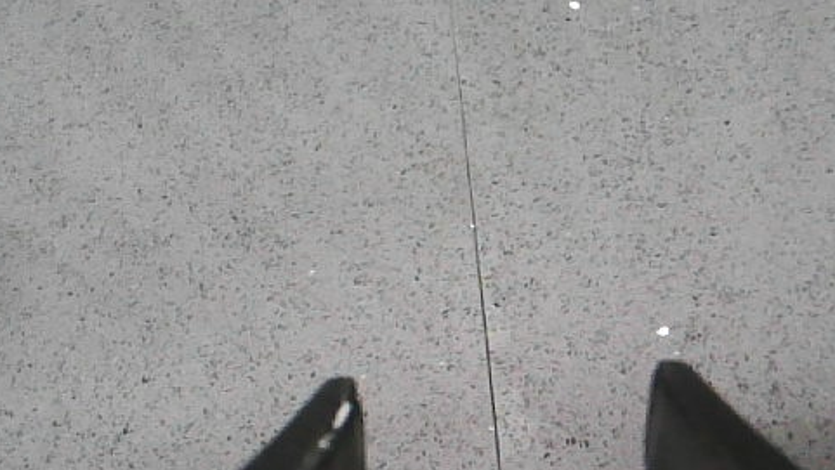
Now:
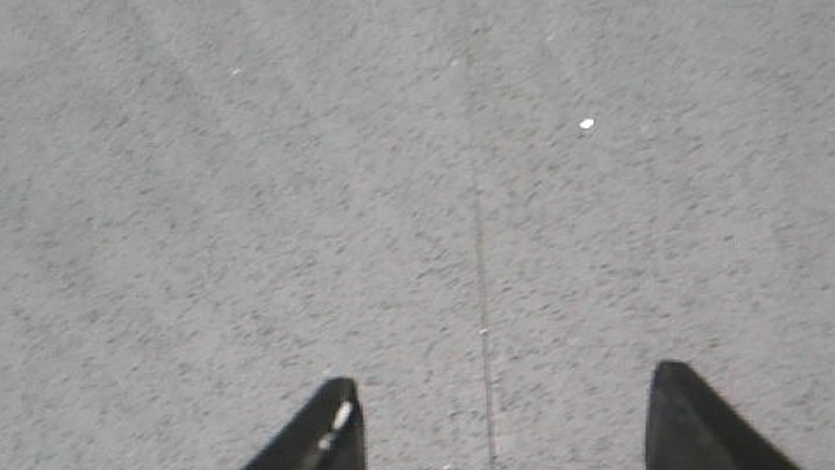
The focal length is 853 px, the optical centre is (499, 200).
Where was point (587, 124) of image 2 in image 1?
[574, 5]
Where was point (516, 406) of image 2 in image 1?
[510, 301]
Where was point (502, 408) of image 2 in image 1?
[496, 304]
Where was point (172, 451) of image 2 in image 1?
[156, 358]
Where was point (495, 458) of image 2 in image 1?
[491, 353]
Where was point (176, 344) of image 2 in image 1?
[152, 249]
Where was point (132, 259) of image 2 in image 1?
[99, 162]
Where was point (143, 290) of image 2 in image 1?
[113, 194]
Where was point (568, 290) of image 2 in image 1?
[560, 181]
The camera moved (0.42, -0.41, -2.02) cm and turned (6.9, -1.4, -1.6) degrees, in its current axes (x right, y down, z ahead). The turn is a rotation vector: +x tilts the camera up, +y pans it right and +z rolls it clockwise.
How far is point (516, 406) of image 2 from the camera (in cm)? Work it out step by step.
Match in image 1: (510, 301)
Lens distortion: small
Without the rotation = (510, 301) rotated by (-6.9, 1.4, 1.6) degrees = (527, 408)
Disparity in x = 527 - 516 = 11 px
Pixels from centre = 527 - 499 = 28 px
Depth = (focal length * move right - pixels from centre * move ahead) / disparity = (853 * 0.42 - 28 * (-2.02)) / 11 = (358.26 - (-56.56)) / 11 = 414.82 / 11 = 37.7 cm
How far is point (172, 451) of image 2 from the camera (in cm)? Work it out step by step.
Match in image 1: (156, 358)
Lens distortion: small
Without the rotation = (156, 358) rotated by (-6.9, 1.4, 1.6) degrees = (165, 455)
Disparity in x = 165 - 172 = -7 px, too small to triangulate
Depth by eye ≈ 40.5 cm
